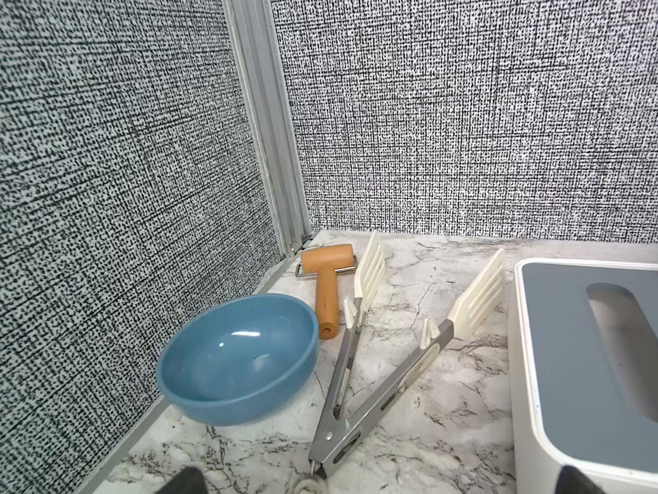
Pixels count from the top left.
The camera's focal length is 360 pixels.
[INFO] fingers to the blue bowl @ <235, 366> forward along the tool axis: 16.9 cm
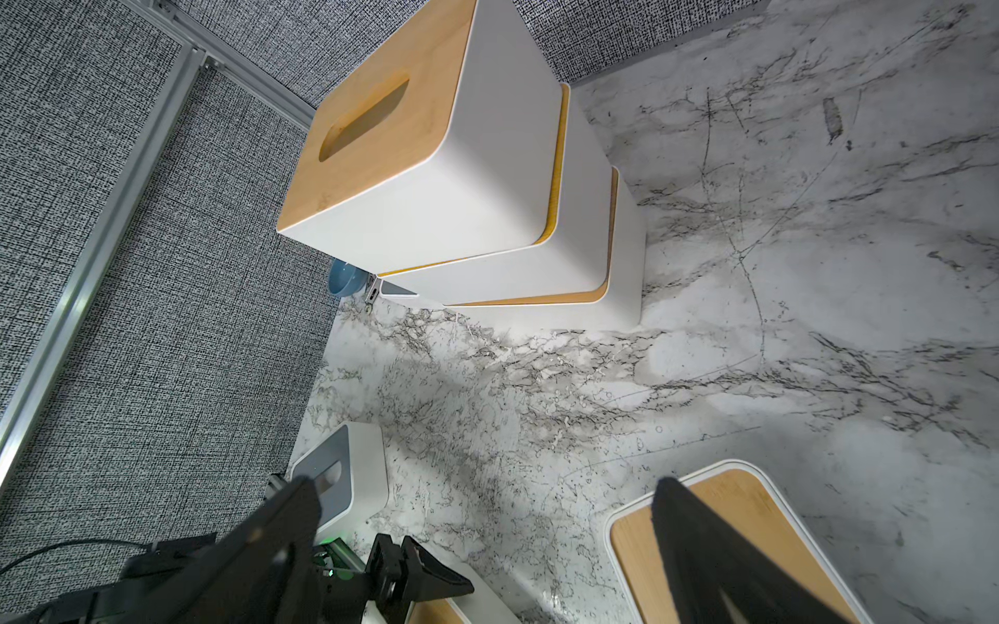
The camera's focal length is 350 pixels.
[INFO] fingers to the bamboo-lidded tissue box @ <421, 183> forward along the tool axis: 12.7 cm
